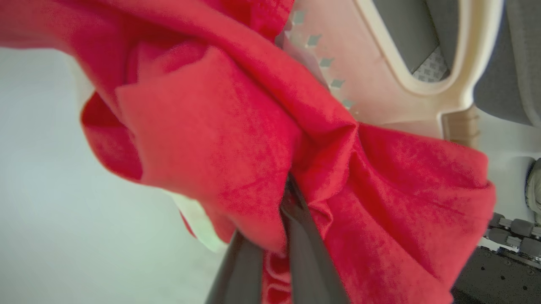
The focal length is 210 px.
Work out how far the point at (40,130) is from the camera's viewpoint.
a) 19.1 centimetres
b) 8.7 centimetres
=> a
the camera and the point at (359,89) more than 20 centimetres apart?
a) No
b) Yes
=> a
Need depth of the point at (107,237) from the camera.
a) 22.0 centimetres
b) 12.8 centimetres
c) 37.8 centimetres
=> a
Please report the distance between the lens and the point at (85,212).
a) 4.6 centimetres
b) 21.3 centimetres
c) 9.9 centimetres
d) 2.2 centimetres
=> b
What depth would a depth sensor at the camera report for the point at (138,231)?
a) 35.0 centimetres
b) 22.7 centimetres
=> b
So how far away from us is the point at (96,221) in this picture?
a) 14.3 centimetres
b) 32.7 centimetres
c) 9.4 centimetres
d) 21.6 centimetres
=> d
